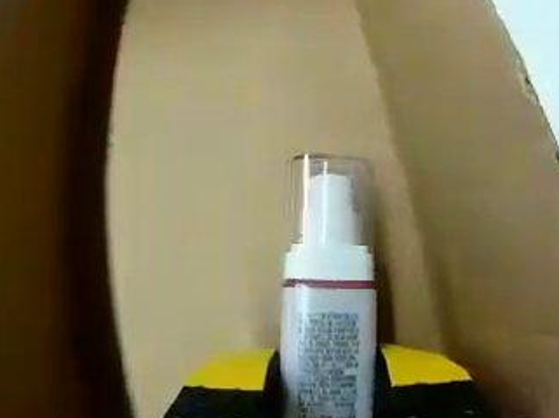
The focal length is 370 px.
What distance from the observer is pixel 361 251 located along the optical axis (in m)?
0.107

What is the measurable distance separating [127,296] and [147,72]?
0.106 meters

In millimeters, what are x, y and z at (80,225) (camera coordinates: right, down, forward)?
(-88, 8, 146)

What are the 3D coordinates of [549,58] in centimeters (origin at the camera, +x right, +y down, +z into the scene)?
(14.2, -8.0, 14.5)

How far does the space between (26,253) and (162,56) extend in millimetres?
112

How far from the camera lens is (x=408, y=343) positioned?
12.4 centimetres

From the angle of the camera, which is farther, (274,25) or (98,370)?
(274,25)

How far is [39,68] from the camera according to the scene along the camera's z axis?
0.419 feet

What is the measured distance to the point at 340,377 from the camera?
9.4 centimetres

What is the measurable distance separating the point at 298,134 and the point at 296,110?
12 millimetres

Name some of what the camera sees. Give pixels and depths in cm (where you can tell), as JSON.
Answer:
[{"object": "small clear spray bottle", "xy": [326, 347]}, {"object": "open cardboard shoe box", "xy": [23, 121], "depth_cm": 12.0}]

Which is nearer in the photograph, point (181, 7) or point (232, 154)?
point (232, 154)

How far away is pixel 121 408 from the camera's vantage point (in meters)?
0.132

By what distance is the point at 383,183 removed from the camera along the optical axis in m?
0.139

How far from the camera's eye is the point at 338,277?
0.103m

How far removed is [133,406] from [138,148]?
0.371 feet

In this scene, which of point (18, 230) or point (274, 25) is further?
point (274, 25)

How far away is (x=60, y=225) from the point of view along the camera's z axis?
136 mm
